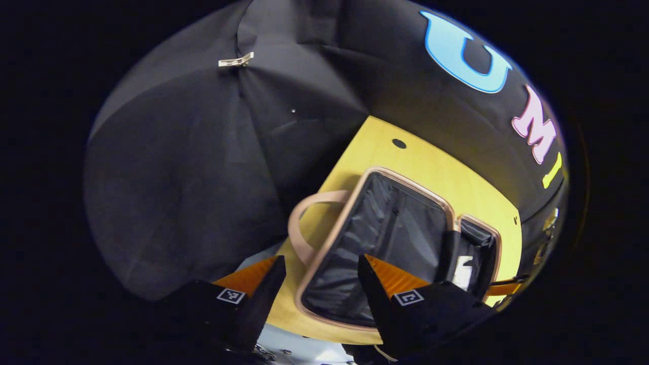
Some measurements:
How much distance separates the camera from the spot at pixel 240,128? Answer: 14.9 inches.
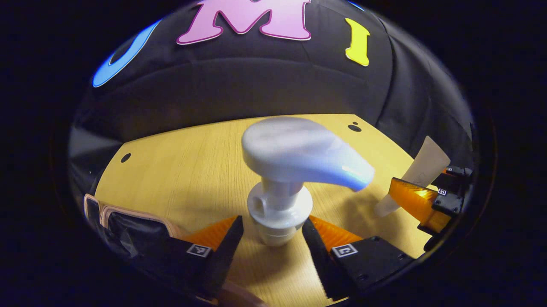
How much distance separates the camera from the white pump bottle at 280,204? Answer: 3.5 inches.
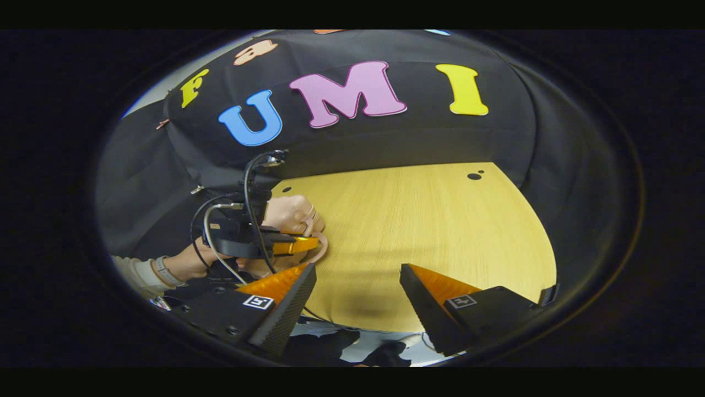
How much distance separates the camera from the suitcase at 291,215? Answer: 14.8 inches.
